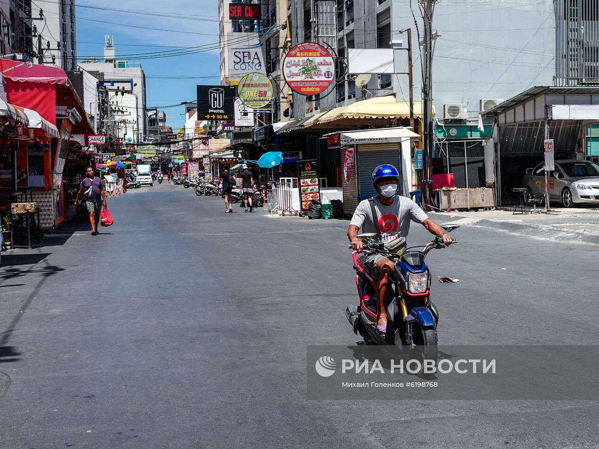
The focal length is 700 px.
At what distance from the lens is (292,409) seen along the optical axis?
15.8 ft

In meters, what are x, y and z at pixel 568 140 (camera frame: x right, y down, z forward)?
(10.64, -3.31, 27.63)

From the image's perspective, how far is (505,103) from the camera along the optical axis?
24.0 meters

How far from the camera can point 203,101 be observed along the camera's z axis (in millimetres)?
59901

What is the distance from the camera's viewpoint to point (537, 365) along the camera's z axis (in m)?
5.82

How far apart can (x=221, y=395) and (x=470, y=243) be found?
1155 centimetres

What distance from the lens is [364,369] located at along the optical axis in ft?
18.9

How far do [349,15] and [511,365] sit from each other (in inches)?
1302

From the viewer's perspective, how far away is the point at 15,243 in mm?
17104

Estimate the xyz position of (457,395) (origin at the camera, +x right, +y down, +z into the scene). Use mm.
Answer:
(1137, 1230, 5039)

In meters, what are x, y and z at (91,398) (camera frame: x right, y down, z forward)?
(-1.52, 1.28, 5.17)

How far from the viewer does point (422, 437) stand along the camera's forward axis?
423 centimetres

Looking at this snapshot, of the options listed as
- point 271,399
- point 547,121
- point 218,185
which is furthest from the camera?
point 218,185

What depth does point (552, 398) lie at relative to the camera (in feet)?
16.2

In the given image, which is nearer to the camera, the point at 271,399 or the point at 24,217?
the point at 271,399

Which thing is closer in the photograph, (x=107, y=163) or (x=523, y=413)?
(x=523, y=413)

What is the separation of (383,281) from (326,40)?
35.1 m

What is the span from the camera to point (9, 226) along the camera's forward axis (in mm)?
16572

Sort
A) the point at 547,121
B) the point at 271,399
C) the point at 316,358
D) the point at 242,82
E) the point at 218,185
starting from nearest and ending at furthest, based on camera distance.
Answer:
1. the point at 271,399
2. the point at 316,358
3. the point at 547,121
4. the point at 242,82
5. the point at 218,185

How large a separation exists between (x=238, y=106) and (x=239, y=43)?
23605 millimetres

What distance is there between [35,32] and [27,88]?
49.8 m

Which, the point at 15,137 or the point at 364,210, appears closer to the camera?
the point at 364,210

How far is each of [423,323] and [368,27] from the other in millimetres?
29885
